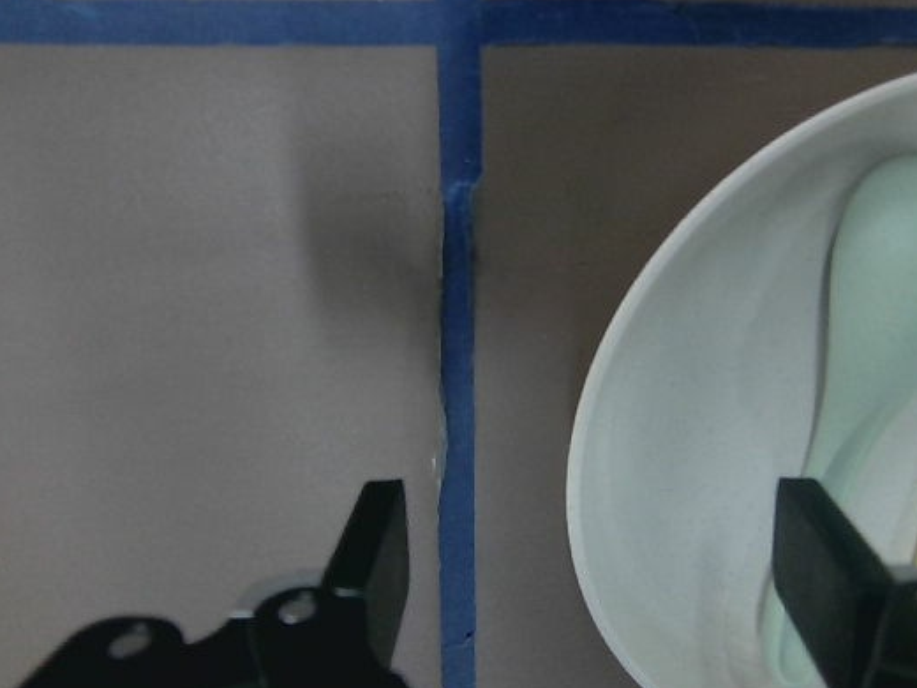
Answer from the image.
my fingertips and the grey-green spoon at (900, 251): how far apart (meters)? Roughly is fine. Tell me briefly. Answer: Around 0.10 m, I'd say.
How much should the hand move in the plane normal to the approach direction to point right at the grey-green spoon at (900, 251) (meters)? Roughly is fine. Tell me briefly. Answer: Shift 0.07 m to the right and 0.05 m up.
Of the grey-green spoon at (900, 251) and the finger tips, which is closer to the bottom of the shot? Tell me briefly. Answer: The finger tips are closer to the bottom edge than the grey-green spoon at (900, 251).
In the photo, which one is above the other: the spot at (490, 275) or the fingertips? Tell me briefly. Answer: In the photo, the spot at (490, 275) is above the fingertips.
